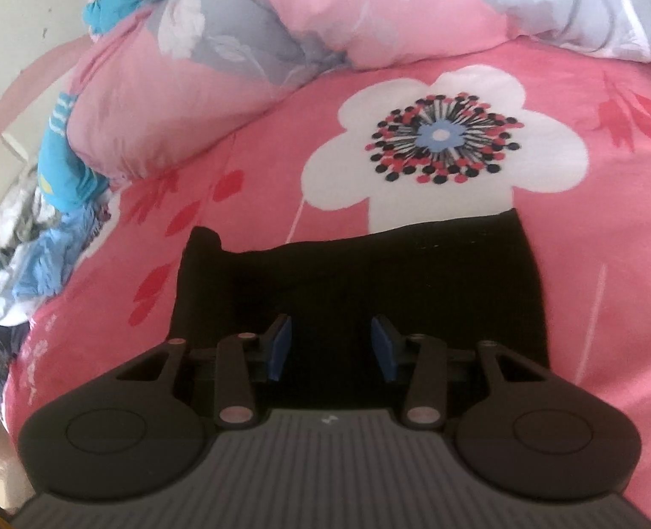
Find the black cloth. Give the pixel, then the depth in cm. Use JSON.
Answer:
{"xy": [366, 275], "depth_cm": 19.0}

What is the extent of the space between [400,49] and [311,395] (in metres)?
0.354

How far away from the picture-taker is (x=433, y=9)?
0.224 meters

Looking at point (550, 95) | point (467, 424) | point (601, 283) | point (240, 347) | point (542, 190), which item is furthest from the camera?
point (550, 95)

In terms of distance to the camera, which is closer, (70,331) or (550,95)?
(550,95)

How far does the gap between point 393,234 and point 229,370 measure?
6.10 inches

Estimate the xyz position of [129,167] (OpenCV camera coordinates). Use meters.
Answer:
(-0.321, -0.154, 0.428)

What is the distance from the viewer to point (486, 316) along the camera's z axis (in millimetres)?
146

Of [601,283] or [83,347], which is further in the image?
[83,347]

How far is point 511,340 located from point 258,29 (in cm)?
41.2

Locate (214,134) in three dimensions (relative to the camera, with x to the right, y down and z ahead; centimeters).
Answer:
(-15.6, -18.0, 40.0)

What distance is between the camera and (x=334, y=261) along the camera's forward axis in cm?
20.5

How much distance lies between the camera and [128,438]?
0.149ft

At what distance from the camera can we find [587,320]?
12.2 cm

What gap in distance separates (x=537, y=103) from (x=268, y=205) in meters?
0.279

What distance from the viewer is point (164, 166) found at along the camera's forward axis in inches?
16.93

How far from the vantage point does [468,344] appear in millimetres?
142

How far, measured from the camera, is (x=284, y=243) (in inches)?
10.08
